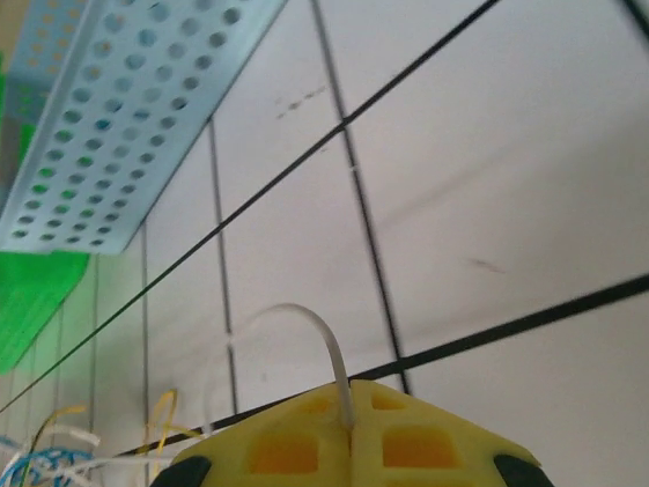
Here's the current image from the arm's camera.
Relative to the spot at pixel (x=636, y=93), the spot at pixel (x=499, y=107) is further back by 28 millimeters.
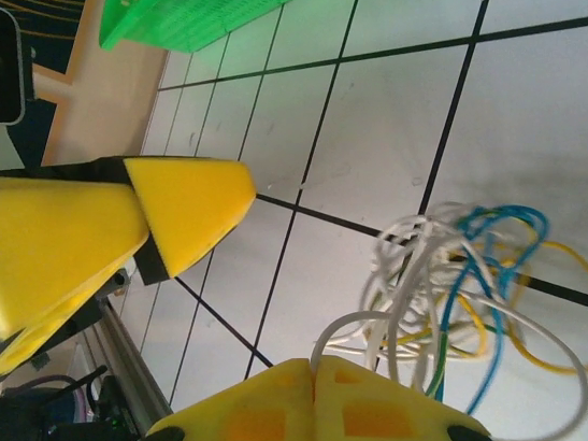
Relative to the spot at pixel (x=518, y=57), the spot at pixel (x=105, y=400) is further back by 293 millimeters.
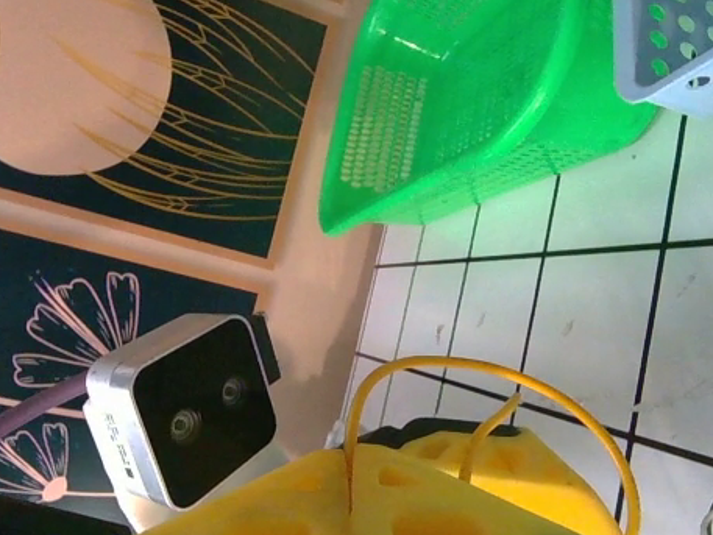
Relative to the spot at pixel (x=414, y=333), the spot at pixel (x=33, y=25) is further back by 87 millimeters.
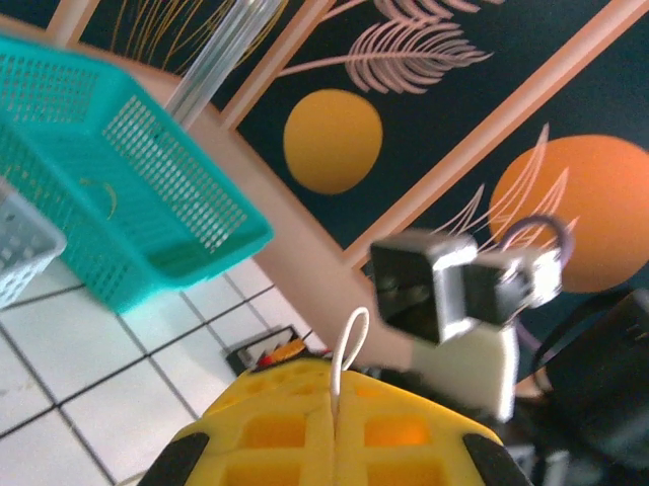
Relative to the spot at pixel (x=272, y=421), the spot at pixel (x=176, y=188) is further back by 528 millimeters.
